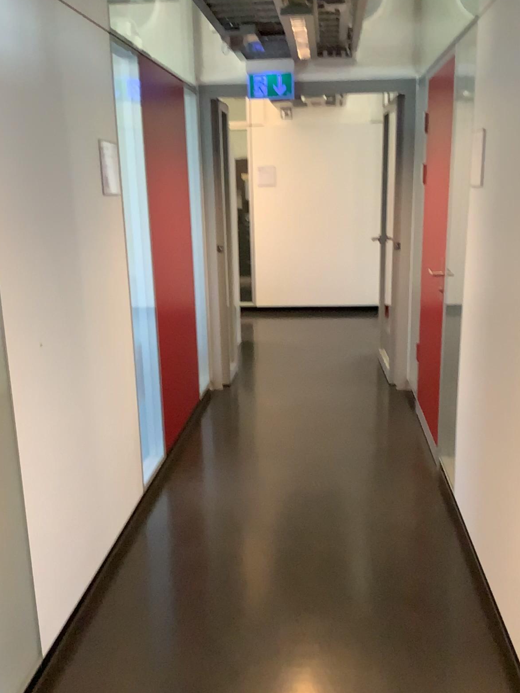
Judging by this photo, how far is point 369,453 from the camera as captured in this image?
13.2 ft

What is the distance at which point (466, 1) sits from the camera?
2832 millimetres

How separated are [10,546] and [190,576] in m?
0.93

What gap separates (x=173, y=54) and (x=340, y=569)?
371 centimetres

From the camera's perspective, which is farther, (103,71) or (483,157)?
(103,71)

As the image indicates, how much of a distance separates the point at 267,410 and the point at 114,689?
275 cm

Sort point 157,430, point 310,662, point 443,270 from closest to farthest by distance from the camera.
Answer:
1. point 310,662
2. point 443,270
3. point 157,430

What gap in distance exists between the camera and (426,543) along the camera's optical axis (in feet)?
9.82

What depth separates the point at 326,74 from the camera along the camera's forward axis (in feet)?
16.1

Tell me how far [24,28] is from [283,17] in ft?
5.72

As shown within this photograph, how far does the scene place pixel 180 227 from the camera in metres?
4.50

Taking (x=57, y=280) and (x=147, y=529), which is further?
(x=147, y=529)

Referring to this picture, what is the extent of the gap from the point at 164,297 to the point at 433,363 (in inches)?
61.0

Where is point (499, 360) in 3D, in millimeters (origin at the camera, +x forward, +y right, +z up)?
(2334, 799, -46)

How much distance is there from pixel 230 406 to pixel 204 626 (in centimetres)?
249

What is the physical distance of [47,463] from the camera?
233cm

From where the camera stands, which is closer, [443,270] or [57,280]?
[57,280]

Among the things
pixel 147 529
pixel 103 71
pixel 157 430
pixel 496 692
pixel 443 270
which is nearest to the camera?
pixel 496 692

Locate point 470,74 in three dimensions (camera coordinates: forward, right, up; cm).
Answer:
(295, 87, 113)

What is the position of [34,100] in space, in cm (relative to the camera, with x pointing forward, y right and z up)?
(224, -70, 77)

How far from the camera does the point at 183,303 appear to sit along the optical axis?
4.64m

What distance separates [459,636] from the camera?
239 cm

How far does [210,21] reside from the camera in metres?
3.56
